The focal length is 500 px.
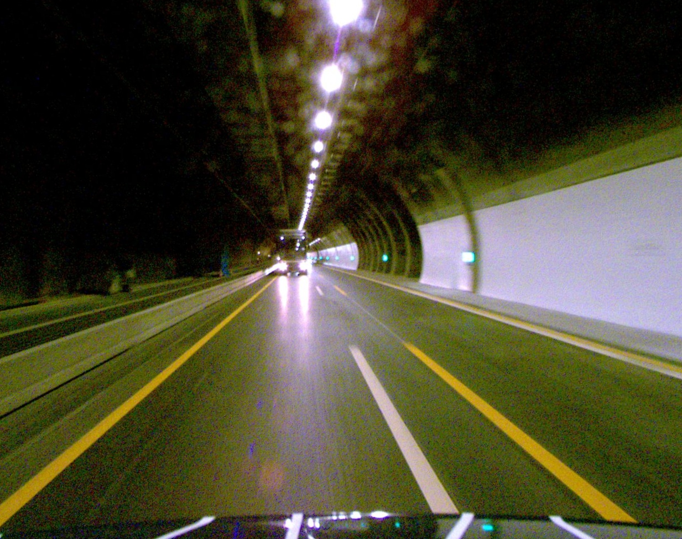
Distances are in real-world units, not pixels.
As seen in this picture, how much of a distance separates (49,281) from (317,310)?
12.0 m

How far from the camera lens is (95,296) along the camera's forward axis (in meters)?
21.3

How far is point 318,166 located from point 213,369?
26.0 meters

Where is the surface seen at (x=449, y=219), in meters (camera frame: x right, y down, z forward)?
(4.39, -2.10, 21.27)

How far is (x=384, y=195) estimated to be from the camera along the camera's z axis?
2991 centimetres

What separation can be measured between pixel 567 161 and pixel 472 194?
6077 millimetres

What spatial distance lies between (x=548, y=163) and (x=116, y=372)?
10.4m

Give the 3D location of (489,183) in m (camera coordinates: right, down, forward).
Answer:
(4.48, -2.66, 15.85)

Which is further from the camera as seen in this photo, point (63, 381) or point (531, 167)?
point (531, 167)

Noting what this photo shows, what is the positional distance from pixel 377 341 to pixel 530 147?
6318mm

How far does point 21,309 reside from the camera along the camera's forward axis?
1553 centimetres

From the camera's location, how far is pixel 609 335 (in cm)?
1002

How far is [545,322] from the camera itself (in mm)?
11917

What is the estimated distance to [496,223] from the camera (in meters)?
16.8

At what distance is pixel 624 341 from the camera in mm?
9382

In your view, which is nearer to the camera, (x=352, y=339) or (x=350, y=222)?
(x=352, y=339)

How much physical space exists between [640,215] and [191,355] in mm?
8616

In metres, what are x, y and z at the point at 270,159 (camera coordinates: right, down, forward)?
(-3.49, -5.33, 24.09)

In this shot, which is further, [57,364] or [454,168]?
[454,168]

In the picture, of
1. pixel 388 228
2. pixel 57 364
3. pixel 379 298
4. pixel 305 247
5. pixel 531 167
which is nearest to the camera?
pixel 57 364

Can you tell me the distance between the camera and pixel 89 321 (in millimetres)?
13403

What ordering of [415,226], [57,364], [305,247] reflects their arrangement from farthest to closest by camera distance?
[305,247] > [415,226] > [57,364]

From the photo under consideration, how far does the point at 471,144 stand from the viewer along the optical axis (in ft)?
49.3
